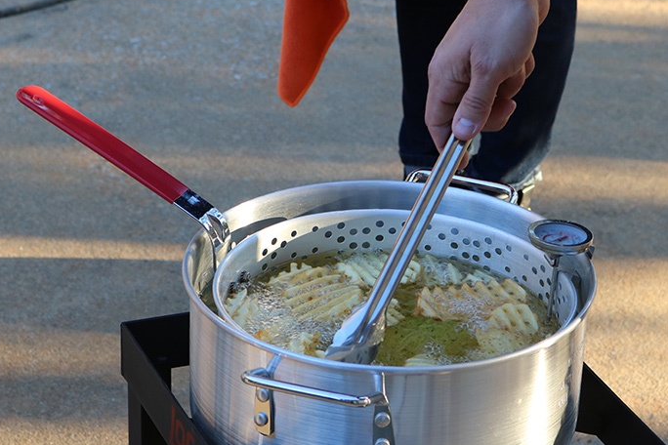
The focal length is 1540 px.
What is the longest measurement of the red handle grip? Report lengths in centimeters. Answer in a sentence. The span of the red handle grip along its longest direction is 16.0 centimetres.
Okay, and how long is the pot rim? Report lengths in centimeters. Answer in a sentence. Lengthwise, the pot rim comes in at around 28.8 centimetres.
What's the 3D distance the red handle grip at x=103, y=141 to the aluminum pot at x=385, y=403? Report lengths in centimeters. Answer in a sentence. The segment joining the red handle grip at x=103, y=141 and the aluminum pot at x=385, y=403 has a length of 36.8 centimetres.
